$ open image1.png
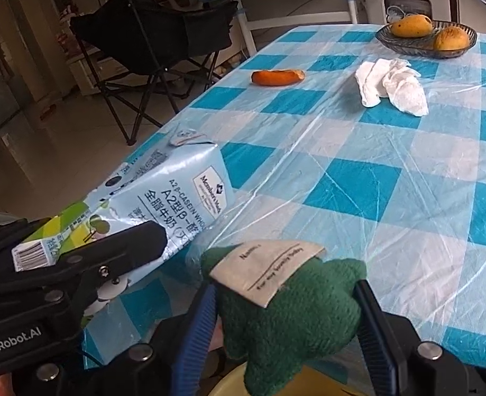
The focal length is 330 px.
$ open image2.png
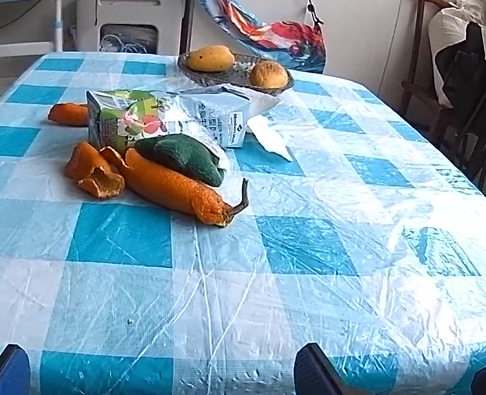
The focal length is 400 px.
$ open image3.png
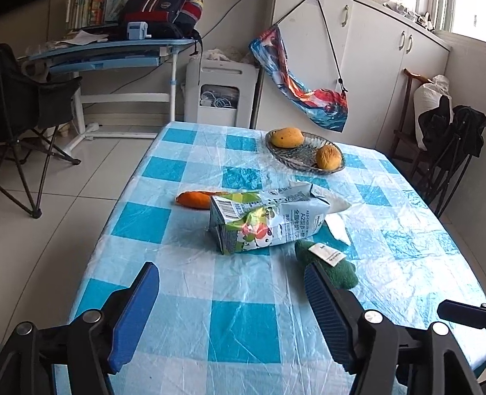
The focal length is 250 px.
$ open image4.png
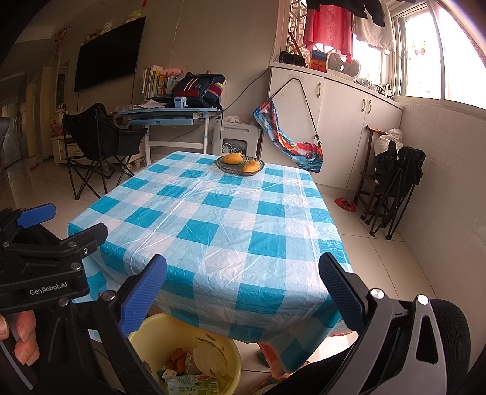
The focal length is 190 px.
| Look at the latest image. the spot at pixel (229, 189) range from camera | 43 cm |
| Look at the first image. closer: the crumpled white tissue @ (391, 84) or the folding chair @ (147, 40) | the crumpled white tissue |
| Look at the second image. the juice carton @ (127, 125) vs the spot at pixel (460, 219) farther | the spot at pixel (460, 219) |
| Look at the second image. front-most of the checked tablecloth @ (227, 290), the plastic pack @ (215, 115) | the checked tablecloth |
